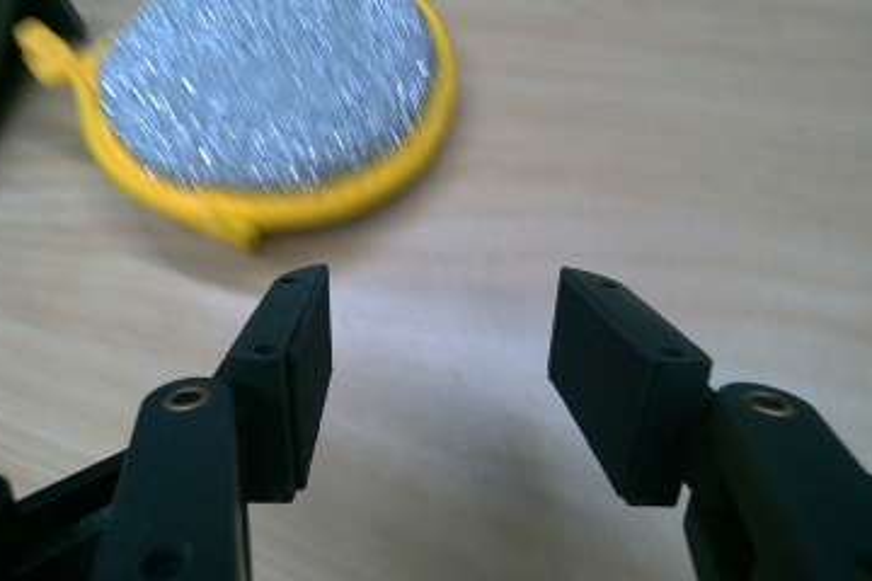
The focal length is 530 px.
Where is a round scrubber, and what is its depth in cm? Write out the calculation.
Location: (265, 105)
Opposite edges: (83, 123), (449, 123)
Size in pixels = 449 - 83 = 366 px
Physical size ~ 11.0 cm
Distance from the camera = focal length * physical size / size in pixels = 530 * 11.0 / 366 = 15.9 cm
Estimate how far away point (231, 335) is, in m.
0.150
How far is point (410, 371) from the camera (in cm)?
14.0
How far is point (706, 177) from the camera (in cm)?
16.3
